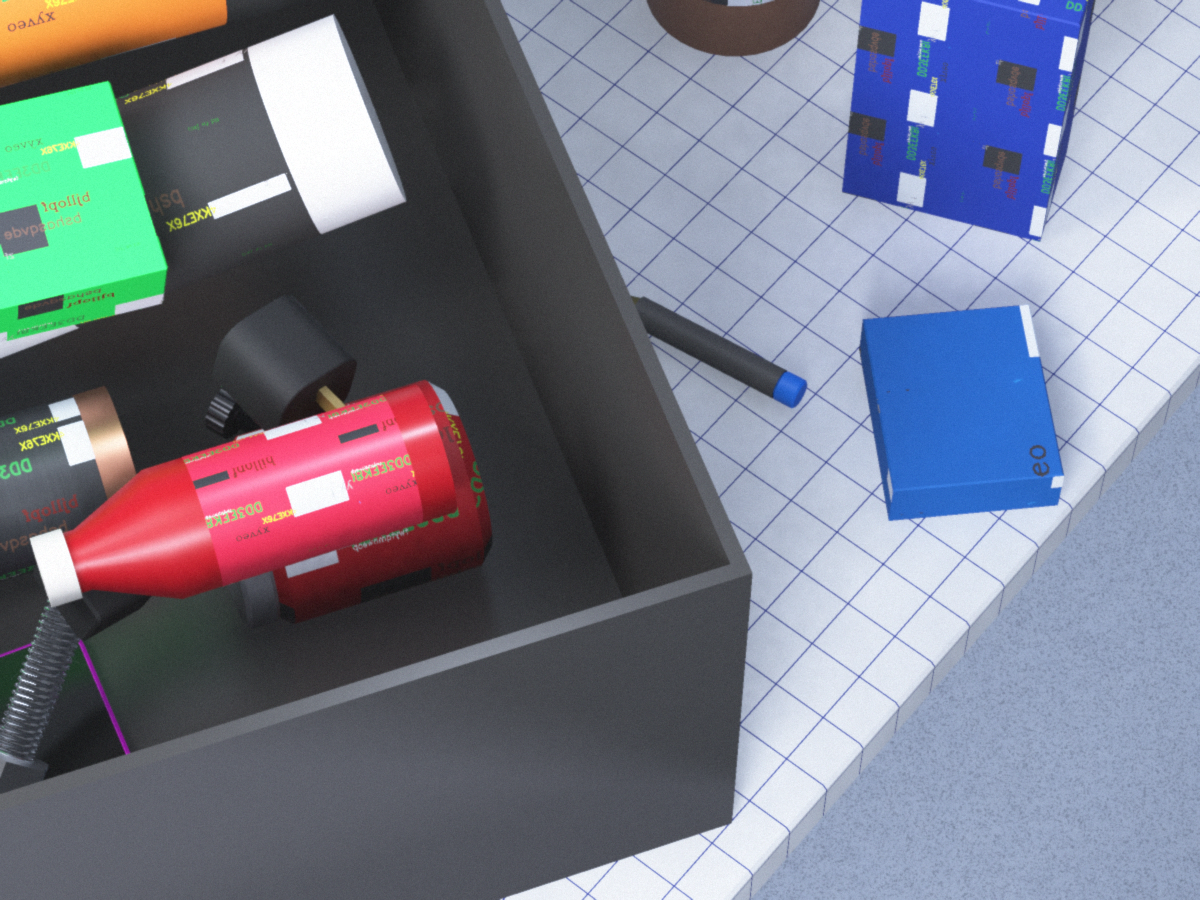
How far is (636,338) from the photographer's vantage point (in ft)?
5.01

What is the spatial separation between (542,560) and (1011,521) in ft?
0.70

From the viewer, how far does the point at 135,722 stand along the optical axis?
66.19 inches

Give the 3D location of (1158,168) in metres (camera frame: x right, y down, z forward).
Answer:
(0.268, -0.135, 1.843)

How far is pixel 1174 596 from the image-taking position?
2.55 metres

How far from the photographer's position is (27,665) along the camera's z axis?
163.0cm

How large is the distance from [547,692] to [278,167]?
0.957 ft

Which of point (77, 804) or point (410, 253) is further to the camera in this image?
point (410, 253)

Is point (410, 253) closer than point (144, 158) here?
No

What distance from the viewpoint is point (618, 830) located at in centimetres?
162.6

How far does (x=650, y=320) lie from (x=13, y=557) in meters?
0.32

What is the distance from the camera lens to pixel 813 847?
96.45 inches

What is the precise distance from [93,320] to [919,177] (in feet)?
1.30

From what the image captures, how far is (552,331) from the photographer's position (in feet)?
5.54

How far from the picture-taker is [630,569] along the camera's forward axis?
167.8 cm

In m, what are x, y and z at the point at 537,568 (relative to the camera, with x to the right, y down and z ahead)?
(-0.028, 0.053, 1.723)

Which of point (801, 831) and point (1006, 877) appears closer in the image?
point (801, 831)
